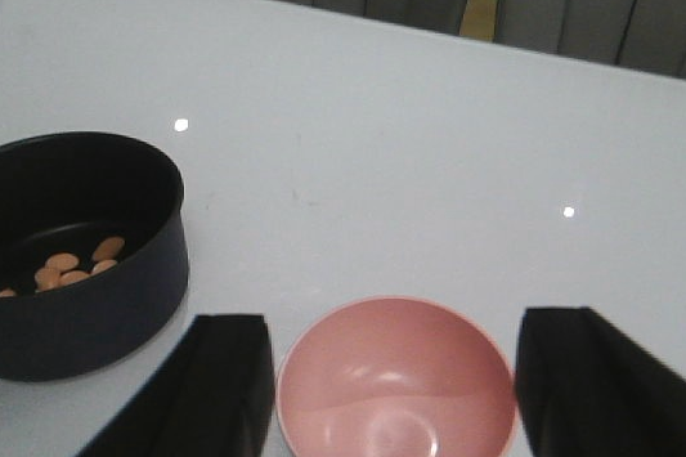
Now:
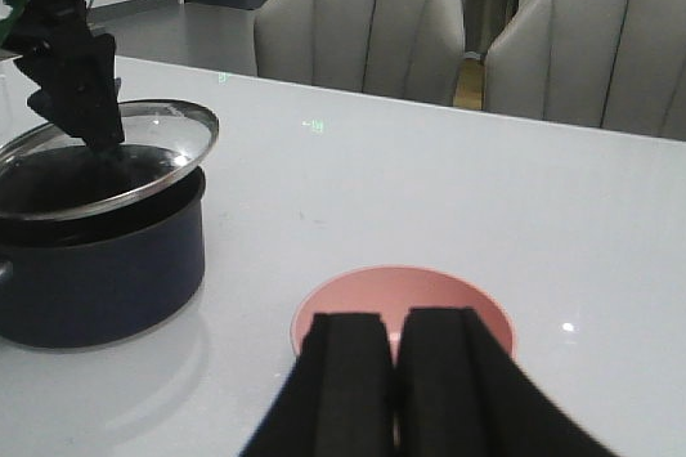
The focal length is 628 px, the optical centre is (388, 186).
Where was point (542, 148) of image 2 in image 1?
[560, 91]
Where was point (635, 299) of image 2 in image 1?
[651, 302]
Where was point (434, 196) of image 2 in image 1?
[439, 162]
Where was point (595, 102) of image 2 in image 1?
[622, 11]
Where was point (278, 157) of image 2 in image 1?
[271, 111]
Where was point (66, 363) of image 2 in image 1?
[48, 399]
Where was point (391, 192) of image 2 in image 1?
[393, 158]
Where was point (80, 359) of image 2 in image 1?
[62, 393]
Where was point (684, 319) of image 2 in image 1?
out of view
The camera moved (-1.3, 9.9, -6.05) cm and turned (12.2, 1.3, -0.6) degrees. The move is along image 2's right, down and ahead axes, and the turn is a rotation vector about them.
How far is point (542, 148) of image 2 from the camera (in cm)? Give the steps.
Same point in image 1: (560, 91)
Lens distortion: small
Without the rotation = (560, 91) rotated by (-12.2, -1.3, 0.6) degrees = (544, 227)
Disparity in y = 227 - 148 = 79 px
Pixels from centre = 227 - 186 = 41 px
Depth = (focal length * move down - pixels from centre * move ahead) / disparity = (628 * 9.9 - 41 * (-6.05)) / 79 = (6217.2 - (-248.05)) / 79 = 6465.25 / 79 = 81.8 cm
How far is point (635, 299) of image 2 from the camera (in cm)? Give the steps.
Same point in image 1: (651, 302)
Lens distortion: small
Without the rotation = (651, 302) rotated by (-12.2, -1.3, 0.6) degrees = (649, 449)
Disparity in y = 449 - 299 = 150 px
Pixels from centre = 449 - 186 = 263 px
Depth = (focal length * move down - pixels from centre * move ahead) / disparity = (628 * 9.9 - 263 * (-6.05)) / 150 = (6217.2 - (-1591.15)) / 150 = 7808.35 / 150 = 52.1 cm
